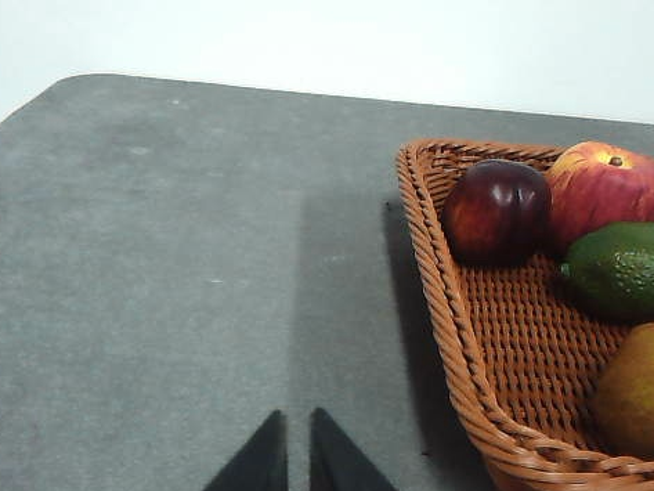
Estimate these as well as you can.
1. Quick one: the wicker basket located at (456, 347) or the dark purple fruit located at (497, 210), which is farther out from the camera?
the dark purple fruit
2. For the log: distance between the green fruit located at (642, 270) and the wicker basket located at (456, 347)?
14.4 centimetres
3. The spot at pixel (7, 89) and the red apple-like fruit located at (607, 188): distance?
63.4 centimetres
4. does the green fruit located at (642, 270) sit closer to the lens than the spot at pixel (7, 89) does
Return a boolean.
true
